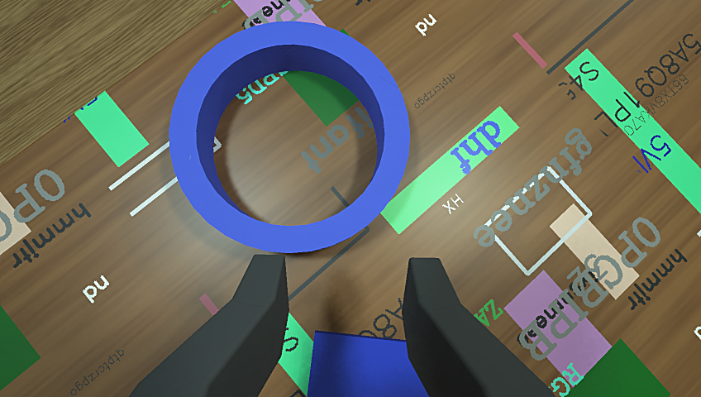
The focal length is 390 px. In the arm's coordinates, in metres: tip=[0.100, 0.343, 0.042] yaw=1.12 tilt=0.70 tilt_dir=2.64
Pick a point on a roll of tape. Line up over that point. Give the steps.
Roll of tape: at (259, 62)
Going straight down, the gripper lands at: (339, 273)
Error right in the picture ≈ -0.038 m
Error up in the picture ≈ 0.092 m
Picture right, in the arm's axes = (cos(yaw), sin(yaw)) = (cos(1.12), sin(1.12)) = (0.436, 0.900)
Picture up, in the arm's axes = (-sin(yaw), cos(yaw)) = (-0.900, 0.436)
Move = error right × picture right + error up × picture up = -0.038 × (0.436, 0.900) + 0.092 × (-0.900, 0.436) = (-0.099, 0.006) m
New position = tip + move = (0.100, 0.343) + (-0.099, 0.006) = (0.001, 0.349) m
Distance to move = √((-0.099)² + 0.006²) = 0.099 m
Lined up already (within 0.02 m)? 0.099 ≥ 0.02, so no
